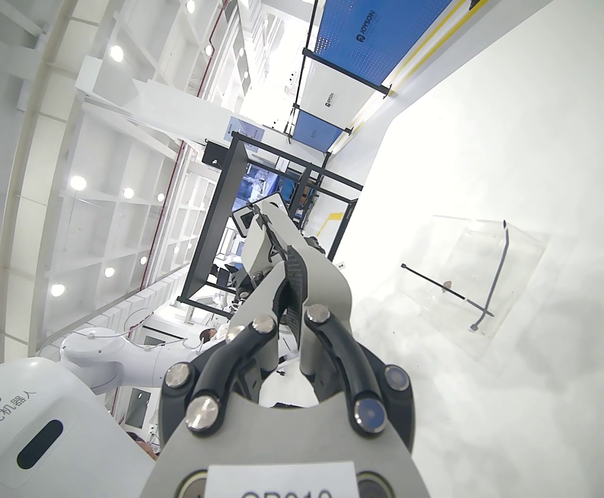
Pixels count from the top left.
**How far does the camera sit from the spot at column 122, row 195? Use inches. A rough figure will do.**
Around 142 in.

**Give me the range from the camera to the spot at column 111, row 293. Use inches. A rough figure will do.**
Around 164 in.

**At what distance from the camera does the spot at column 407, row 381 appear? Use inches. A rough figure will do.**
Around 3 in.

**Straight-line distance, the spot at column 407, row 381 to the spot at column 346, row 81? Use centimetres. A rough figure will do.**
Around 272 cm.

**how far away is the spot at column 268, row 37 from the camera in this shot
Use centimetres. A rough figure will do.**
Around 459 cm.

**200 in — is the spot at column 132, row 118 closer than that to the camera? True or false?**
True.

